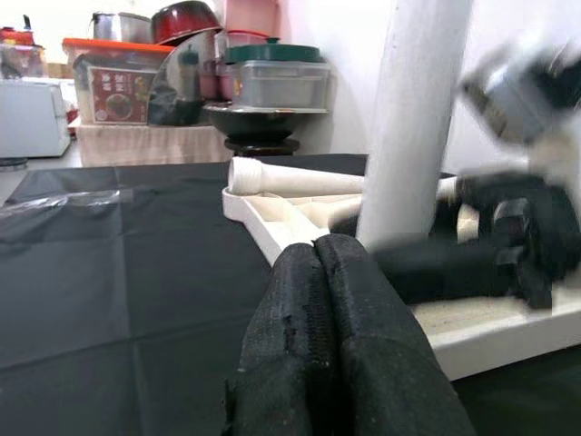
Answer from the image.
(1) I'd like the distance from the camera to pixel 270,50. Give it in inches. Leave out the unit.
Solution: 39.0
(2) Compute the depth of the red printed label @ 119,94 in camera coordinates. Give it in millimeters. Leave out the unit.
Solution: 1123
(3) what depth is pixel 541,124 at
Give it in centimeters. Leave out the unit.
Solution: 16.0
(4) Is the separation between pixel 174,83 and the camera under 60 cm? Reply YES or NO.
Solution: NO
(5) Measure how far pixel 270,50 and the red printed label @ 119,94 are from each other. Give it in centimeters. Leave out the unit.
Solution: 49.5
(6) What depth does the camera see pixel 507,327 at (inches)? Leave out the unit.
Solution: 7.6
